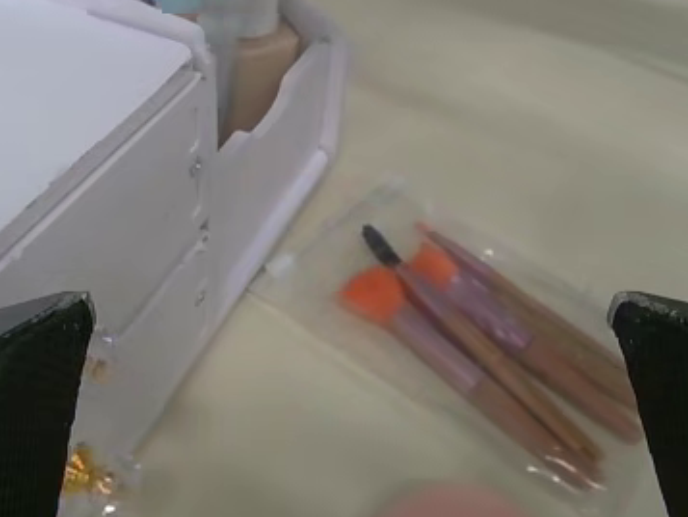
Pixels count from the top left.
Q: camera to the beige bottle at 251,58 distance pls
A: 271 millimetres
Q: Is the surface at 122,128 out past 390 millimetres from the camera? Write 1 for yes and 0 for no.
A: 0
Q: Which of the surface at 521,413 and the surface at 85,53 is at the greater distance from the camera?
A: the surface at 521,413
